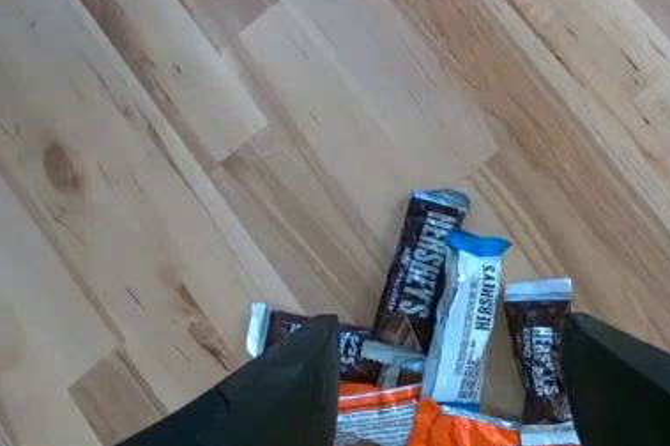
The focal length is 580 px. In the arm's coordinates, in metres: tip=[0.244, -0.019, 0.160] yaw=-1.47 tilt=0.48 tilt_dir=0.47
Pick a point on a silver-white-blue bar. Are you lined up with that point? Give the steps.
Silver-white-blue bar: pixel (464, 319)
Spot straight below the gripper: (492, 311)
Offset right in the picture ≈ -0.012 m
Offset up in the picture ≈ -0.004 m
Picture right, in the arm's axes = (cos(yaw), sin(yaw)) = (cos(-1.47), sin(-1.47)) = (0.101, -0.995)
Picture up, in the arm's axes = (-sin(yaw), cos(yaw)) = (0.995, 0.101)
Move = offset right · picture right + offset up · picture up = -0.012 · (0.101, -0.995) + (-0.004) · (0.995, 0.101) = (-0.005, 0.012) m
New position = tip + move = (0.244, -0.019) + (-0.005, 0.012) = (0.239, -0.007) m
Length of the move = √((-0.005)² + 0.012²) = 0.013 m
Lined up (within 0.02 m)? 0.013 < 0.02, so yes
